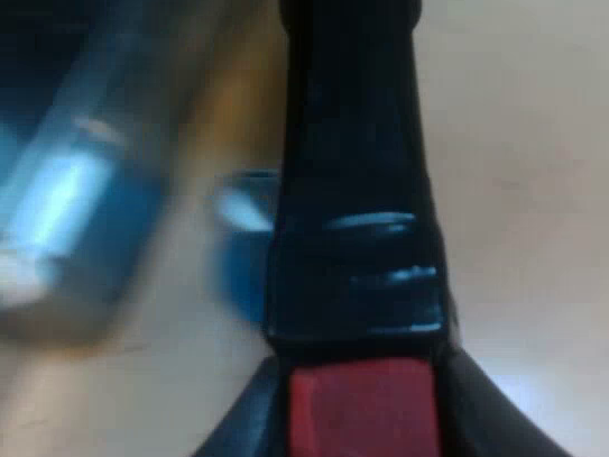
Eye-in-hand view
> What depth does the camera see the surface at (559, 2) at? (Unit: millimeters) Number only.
299
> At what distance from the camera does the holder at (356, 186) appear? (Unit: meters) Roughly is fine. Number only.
0.10
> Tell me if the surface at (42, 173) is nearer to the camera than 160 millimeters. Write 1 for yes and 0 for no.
0
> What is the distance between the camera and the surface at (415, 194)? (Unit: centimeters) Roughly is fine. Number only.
10
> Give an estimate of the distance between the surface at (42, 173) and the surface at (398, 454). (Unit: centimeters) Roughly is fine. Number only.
17
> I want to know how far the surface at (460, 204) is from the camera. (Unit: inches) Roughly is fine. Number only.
11
